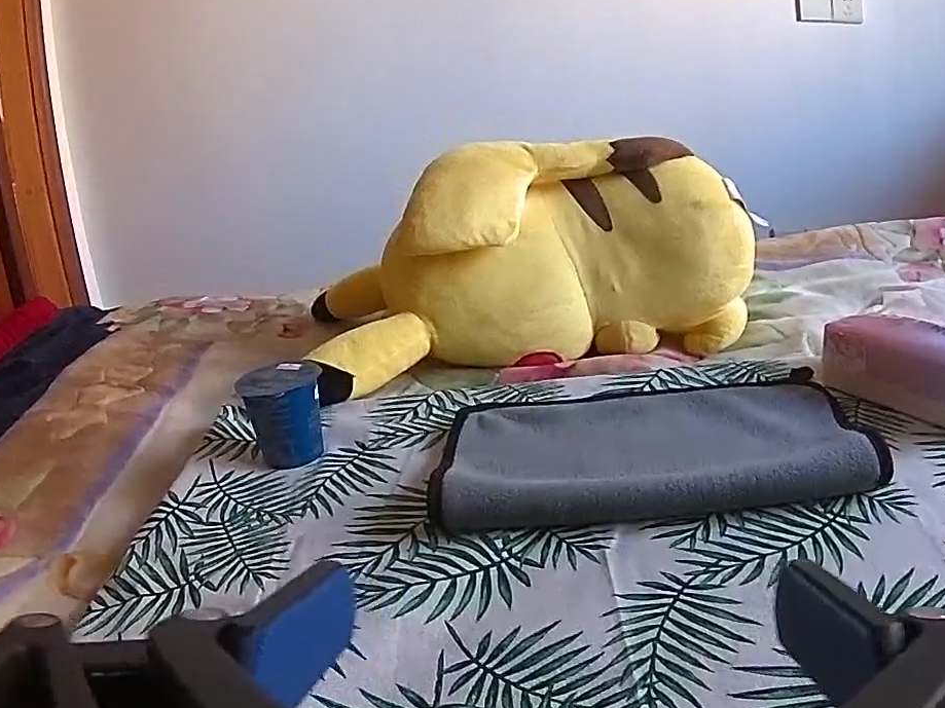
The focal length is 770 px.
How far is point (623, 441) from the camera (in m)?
0.541
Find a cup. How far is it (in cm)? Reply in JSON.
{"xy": [281, 413], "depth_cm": 53.6}
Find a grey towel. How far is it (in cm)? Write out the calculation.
Location: (656, 454)
Endpoints: (431, 478), (881, 437)
Size in the image = sqrt((881 - 431)^2 + (478 - 437)^2) = 452 px
Physical size: about 28.9 cm
Distance from the camera = focal length * physical size / size in the image = 770 * 28.9 / 452 = 49.2 cm
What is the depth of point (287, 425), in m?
0.542
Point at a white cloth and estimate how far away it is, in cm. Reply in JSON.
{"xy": [666, 629], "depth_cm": 37.1}
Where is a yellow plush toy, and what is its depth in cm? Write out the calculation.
Location: (574, 259)
Endpoints: (515, 141), (542, 352)
Size in the image = sqrt((542 - 515)^2 + (352 - 141)^2) = 213 px
Physical size: about 21.7 cm
Distance from the camera = focal length * physical size / size in the image = 770 * 21.7 / 213 = 78.4 cm
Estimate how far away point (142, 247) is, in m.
1.721
